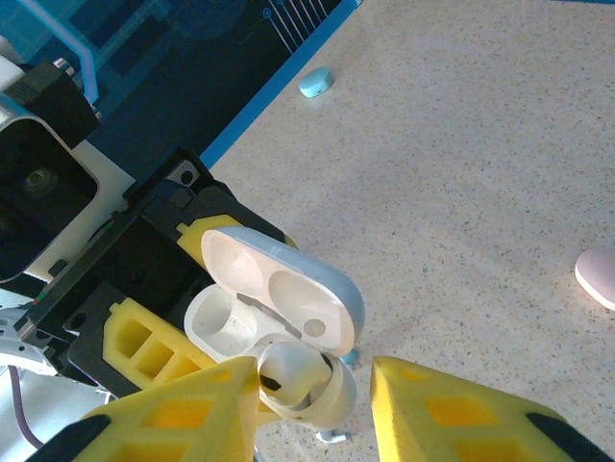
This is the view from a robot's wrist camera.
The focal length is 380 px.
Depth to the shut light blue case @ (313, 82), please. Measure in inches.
25.8 inches
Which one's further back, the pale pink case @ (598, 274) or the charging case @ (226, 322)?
the pale pink case
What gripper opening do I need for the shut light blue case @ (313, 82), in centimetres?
6.0 centimetres
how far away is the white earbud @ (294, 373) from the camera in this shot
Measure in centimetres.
9.1 centimetres
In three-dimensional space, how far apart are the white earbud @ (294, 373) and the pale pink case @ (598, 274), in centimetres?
35.0 centimetres
